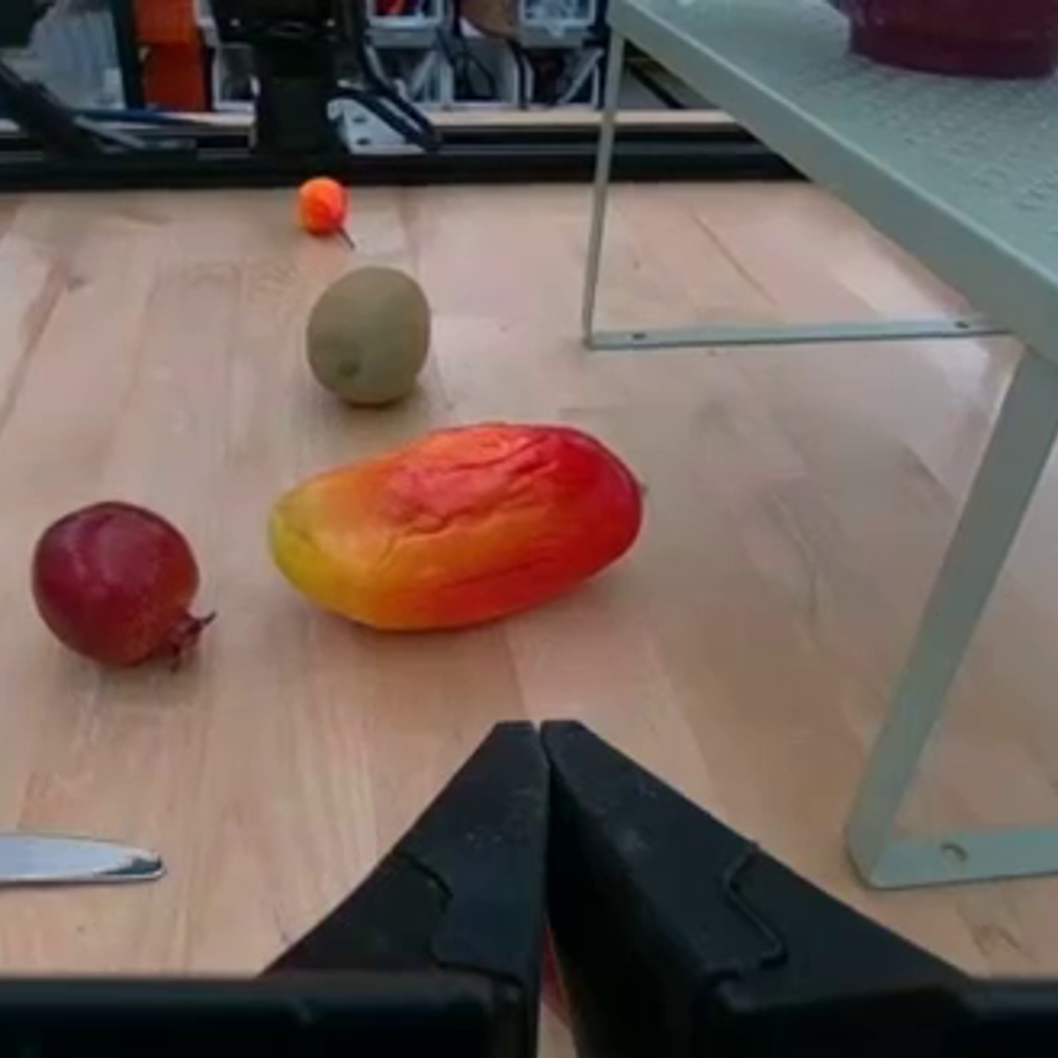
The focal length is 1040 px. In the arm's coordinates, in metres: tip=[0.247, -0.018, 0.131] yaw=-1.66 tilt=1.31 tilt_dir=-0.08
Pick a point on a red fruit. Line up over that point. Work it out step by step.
Red fruit: at (117, 567)
Where the gripper would land: below the picture
Gap right in the picture ≈ -0.104 m
Gap up in the picture ≈ 0.168 m
Picture right, in the arm's axes = (cos(yaw), sin(yaw)) = (cos(-1.66), sin(-1.66)) = (-0.089, -0.996)
Picture up, in the arm's axes = (-sin(yaw), cos(yaw)) = (0.996, -0.089)
Move = gap right × picture right + gap up × picture up = -0.104 × (-0.089, -0.996) + 0.168 × (0.996, -0.089) = (0.177, 0.089) m
Goal = tip + move = (0.247, -0.018) + (0.177, 0.089) = (0.424, 0.071) m
Length of the move = √(0.177² + 0.089²) = 0.198 m
Already lined up (within 0.02 m)? 0.198 ≥ 0.02, so no
